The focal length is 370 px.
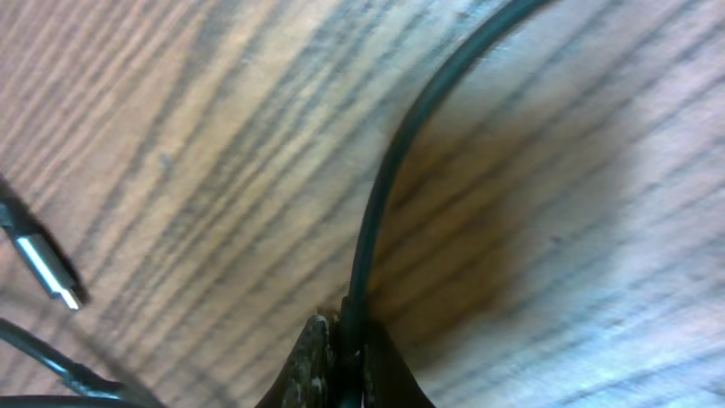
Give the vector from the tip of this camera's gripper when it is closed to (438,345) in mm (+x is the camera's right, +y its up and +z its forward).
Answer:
(21, -2, 0)

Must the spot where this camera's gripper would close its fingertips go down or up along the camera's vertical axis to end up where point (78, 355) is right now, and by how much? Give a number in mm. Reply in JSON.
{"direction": "down", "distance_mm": 20}

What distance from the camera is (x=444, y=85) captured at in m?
0.082

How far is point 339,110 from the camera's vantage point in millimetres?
90

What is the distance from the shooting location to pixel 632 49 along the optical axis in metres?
0.073

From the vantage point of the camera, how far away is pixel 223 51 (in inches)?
3.73

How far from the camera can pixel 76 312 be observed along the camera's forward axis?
0.126m

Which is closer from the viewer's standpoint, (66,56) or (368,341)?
(368,341)

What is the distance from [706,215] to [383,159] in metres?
0.068

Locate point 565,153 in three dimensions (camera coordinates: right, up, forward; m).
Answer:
(0.045, 0.011, 0.079)

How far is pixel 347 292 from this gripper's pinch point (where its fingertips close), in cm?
1.2

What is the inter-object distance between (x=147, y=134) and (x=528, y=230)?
105mm

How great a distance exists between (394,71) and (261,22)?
1.42 inches

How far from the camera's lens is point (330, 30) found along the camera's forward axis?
0.285 ft

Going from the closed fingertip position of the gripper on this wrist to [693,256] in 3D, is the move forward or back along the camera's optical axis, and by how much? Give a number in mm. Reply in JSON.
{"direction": "back", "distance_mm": 18}

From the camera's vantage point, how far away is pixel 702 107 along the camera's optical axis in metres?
0.072

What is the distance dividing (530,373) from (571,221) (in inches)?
1.55

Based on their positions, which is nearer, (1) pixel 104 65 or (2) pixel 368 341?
(2) pixel 368 341

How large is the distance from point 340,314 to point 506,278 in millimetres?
43

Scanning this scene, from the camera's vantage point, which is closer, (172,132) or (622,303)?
(622,303)

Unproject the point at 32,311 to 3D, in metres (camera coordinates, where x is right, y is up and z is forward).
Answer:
(-0.118, -0.039, 0.132)

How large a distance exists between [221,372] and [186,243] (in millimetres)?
43

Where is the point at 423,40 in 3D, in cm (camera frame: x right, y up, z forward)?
(1.4, 3.6, 8.2)

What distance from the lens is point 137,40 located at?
100 mm

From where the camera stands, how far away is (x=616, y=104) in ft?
0.247
